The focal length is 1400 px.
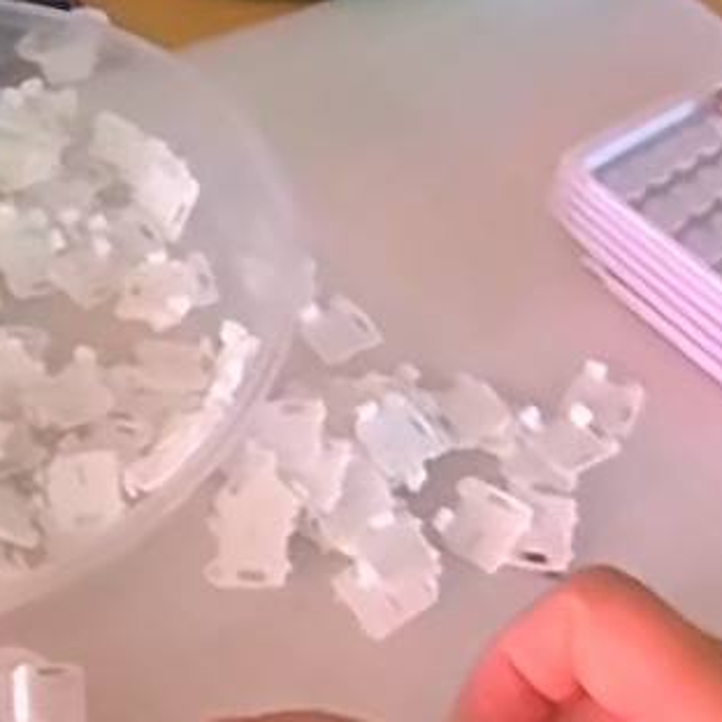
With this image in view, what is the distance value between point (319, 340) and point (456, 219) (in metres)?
0.074

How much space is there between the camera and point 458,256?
1.445 ft

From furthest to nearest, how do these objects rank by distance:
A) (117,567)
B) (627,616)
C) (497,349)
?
(497,349), (117,567), (627,616)

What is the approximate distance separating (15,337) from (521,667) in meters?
0.183

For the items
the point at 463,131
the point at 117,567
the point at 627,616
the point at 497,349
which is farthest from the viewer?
the point at 463,131

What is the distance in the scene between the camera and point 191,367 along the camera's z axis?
0.391 m

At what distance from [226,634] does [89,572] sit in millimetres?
37

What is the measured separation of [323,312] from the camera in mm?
412

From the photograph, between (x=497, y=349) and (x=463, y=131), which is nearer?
(x=497, y=349)

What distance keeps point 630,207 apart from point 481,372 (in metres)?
0.064

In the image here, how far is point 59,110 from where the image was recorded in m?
0.445

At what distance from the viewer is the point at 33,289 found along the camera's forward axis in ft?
1.336

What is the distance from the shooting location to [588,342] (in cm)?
41.3

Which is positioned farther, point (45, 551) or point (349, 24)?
point (349, 24)

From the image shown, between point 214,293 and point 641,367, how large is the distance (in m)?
0.125

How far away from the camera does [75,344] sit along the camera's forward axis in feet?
1.294

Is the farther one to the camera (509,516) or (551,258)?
(551,258)

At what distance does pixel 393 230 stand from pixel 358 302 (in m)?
0.034

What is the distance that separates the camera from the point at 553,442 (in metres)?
0.385

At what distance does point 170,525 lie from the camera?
1.164ft

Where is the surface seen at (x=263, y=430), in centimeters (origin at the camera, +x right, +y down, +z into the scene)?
(-2.6, 1.8, 37.0)

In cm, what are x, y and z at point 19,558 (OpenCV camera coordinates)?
(-8.3, 4.8, 34.2)

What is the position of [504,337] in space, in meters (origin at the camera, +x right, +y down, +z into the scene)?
(0.042, -0.007, 0.412)
